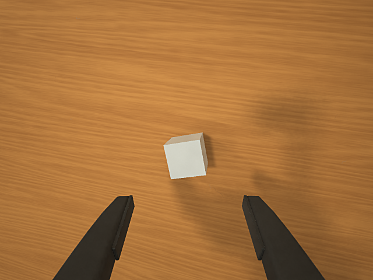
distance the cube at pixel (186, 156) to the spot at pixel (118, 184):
87 mm
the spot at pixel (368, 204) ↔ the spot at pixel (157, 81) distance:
200 mm
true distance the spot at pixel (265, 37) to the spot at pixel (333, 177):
123 mm
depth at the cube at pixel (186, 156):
145 mm
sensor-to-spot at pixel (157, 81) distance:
164 mm
